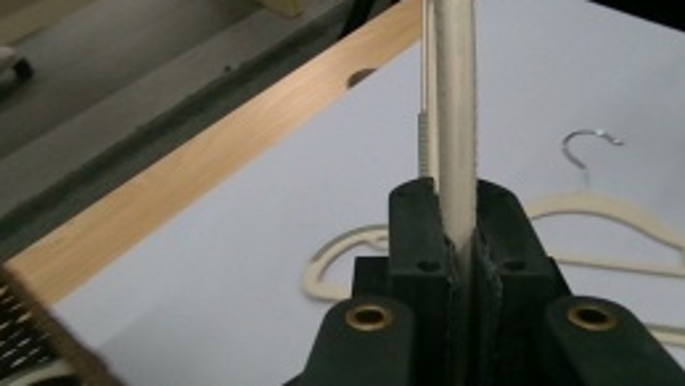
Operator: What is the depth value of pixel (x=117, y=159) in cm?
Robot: 150.9 centimetres or so.
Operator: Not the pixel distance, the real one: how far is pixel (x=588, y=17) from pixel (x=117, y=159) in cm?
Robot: The distance is about 122.8 centimetres.
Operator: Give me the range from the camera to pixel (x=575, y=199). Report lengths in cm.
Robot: Roughly 45.6 centimetres from the viewpoint.
